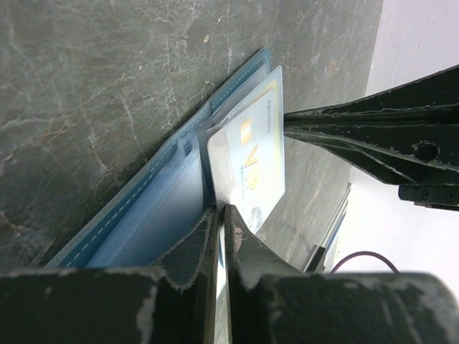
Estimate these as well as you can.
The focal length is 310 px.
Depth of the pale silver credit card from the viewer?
approx. 14.2 centimeters

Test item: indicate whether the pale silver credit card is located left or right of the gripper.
right

